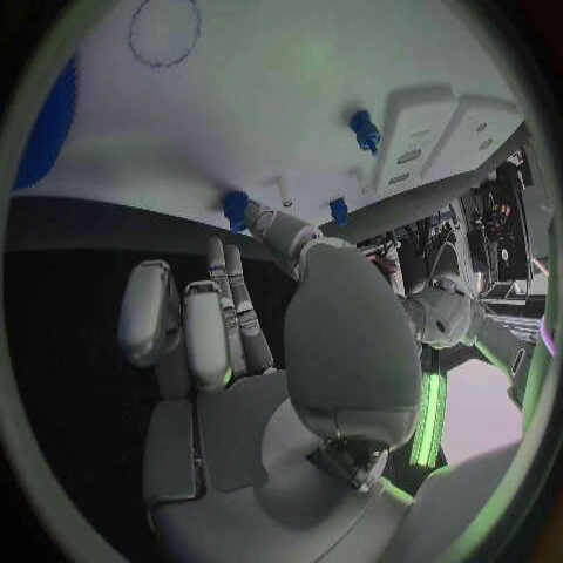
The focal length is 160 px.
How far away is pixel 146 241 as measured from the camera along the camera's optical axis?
0.13 metres

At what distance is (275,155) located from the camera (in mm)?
91

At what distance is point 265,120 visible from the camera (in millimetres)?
65

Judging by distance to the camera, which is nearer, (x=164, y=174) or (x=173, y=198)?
(x=164, y=174)

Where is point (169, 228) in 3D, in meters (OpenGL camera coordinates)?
(-0.109, 0.043, -0.136)

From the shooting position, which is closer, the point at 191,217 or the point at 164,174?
the point at 164,174

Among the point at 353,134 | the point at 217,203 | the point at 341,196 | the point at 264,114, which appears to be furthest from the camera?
the point at 341,196

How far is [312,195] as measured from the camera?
0.505 ft

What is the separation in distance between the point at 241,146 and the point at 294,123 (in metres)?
0.03

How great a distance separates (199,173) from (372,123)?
0.360 ft

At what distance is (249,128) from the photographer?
67 mm

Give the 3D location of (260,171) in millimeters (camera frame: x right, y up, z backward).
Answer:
(-11, 62, -102)

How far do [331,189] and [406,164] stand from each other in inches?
3.24

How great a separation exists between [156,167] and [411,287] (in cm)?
149.3

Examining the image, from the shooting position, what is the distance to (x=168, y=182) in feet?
0.25

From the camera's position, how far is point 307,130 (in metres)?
0.08

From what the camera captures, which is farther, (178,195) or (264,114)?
(178,195)

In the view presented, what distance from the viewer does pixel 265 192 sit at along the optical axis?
12.8 centimetres

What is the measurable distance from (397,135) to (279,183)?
0.311ft

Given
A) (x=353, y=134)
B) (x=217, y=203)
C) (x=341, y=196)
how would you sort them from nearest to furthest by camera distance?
(x=353, y=134) → (x=217, y=203) → (x=341, y=196)

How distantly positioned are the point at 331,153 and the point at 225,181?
0.08m

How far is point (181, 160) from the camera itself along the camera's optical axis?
68 millimetres

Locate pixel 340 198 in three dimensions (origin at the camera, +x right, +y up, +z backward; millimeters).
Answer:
(77, 79, -172)
